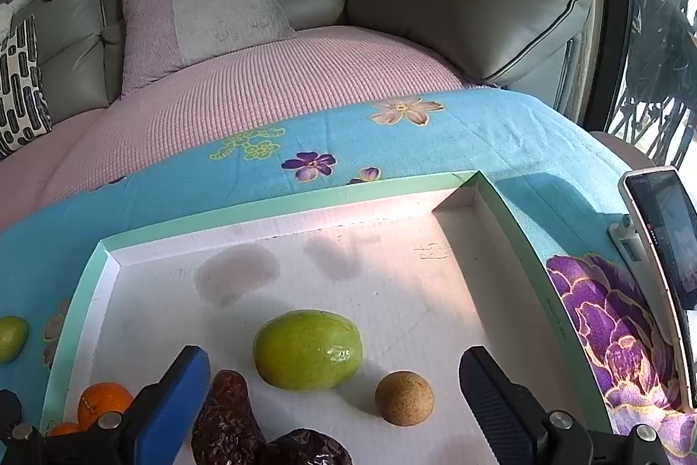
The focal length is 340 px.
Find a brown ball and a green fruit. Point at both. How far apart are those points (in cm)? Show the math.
Brown ball: pixel (404, 399), depth ≈ 13.5 cm
Green fruit: pixel (307, 349), depth ≈ 14.2 cm
Difference across the image ≈ 4.7 cm
Depth difference = 14.2 − 13.5 = 0.7 cm
Total distance = √(difference across the image² + depth difference²) = √(4.7² + 0.7²) = 4.8 cm
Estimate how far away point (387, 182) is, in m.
0.217
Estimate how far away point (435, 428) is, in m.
0.141
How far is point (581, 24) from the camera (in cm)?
34.8
